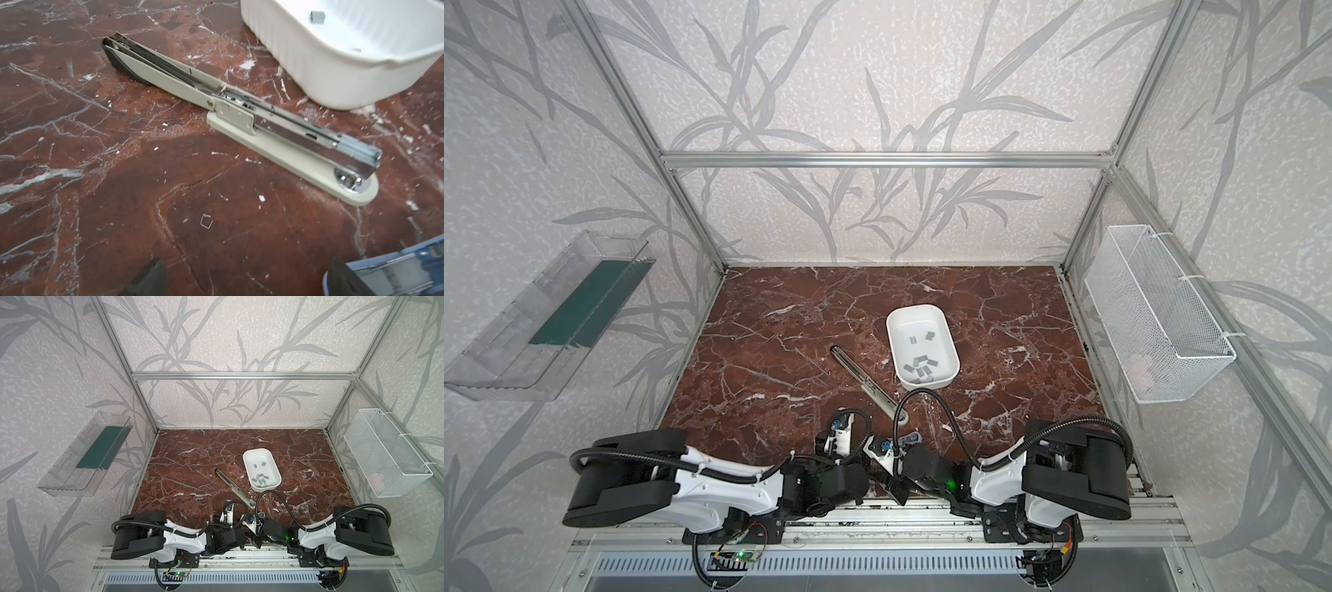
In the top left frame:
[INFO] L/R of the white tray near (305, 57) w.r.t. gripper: right
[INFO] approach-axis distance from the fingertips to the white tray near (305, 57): 151 mm
